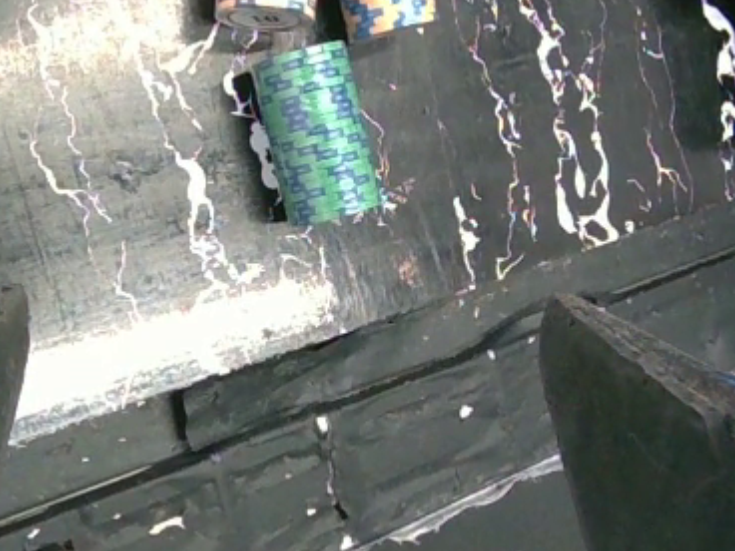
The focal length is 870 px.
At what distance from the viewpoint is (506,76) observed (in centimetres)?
42.9

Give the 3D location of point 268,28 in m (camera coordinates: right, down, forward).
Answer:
(-0.040, -0.101, 0.344)

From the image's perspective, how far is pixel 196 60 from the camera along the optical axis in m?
0.341

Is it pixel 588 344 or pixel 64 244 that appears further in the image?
pixel 64 244

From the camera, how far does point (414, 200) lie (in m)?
0.402

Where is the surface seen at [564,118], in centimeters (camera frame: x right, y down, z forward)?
(10.0, -8.1, 45.0)

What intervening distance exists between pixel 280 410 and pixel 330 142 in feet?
0.400

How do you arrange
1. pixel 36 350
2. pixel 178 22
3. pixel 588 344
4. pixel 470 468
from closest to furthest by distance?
pixel 588 344, pixel 36 350, pixel 178 22, pixel 470 468

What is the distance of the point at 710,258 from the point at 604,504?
434mm

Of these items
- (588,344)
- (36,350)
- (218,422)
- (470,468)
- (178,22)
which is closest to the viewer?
(588,344)

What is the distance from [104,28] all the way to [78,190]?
64mm

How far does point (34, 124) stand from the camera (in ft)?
1.012

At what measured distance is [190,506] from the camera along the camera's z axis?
1.158 ft

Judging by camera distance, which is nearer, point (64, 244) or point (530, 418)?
point (64, 244)

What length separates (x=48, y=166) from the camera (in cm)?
31.2

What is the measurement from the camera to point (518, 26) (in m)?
0.432

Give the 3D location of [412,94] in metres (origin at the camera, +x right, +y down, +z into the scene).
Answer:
(0.020, -0.084, 0.399)

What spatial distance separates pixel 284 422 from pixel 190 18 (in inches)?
6.91

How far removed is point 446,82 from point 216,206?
0.432 feet

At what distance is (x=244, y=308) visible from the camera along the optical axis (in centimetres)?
35.8

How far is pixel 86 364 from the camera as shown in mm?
324

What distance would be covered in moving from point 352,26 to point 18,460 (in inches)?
8.66

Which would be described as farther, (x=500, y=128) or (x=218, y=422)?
(x=500, y=128)
